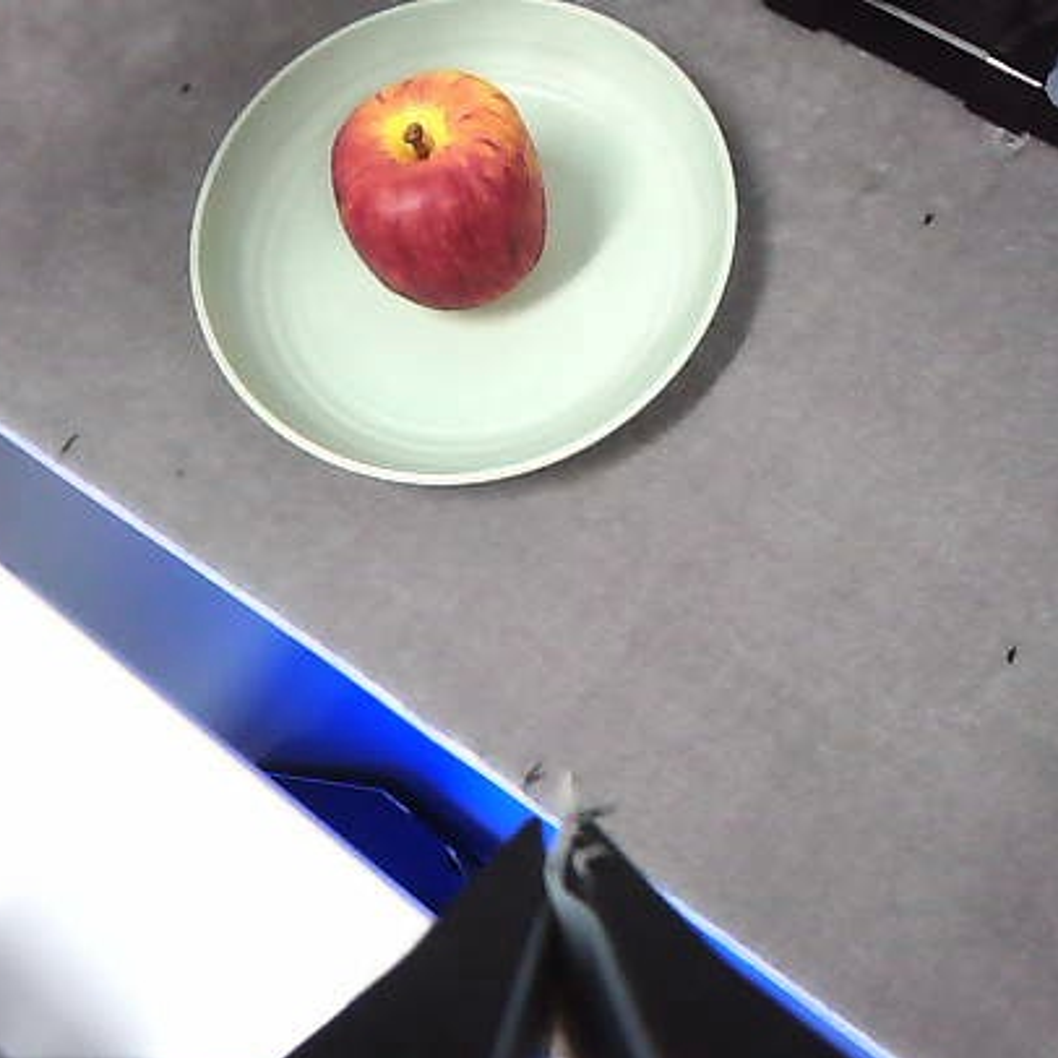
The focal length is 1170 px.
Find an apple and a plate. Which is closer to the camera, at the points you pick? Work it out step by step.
Apple: at (439, 191), depth: about 37.6 cm
Plate: at (595, 290), depth: about 43.4 cm
Comparison: 37.6 < 43.4
Closer: apple
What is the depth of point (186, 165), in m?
0.47
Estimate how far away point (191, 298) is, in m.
0.45
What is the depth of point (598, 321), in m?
0.43
